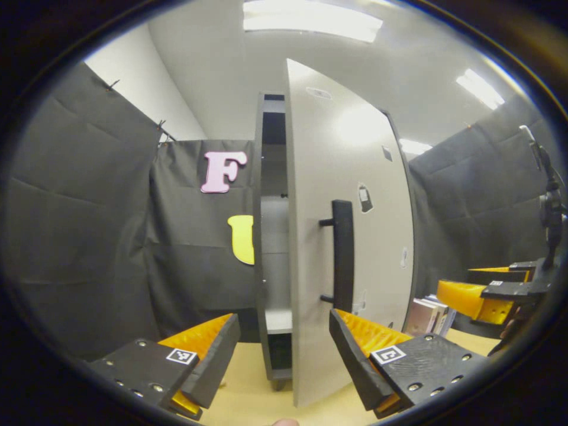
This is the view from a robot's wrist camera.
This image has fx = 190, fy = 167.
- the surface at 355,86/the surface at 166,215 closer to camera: the surface at 166,215
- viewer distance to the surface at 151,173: 99.1 centimetres
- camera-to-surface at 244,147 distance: 128.2 centimetres
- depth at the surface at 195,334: 9.1 centimetres
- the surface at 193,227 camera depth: 99.5 centimetres
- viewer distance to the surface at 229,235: 104.0 centimetres
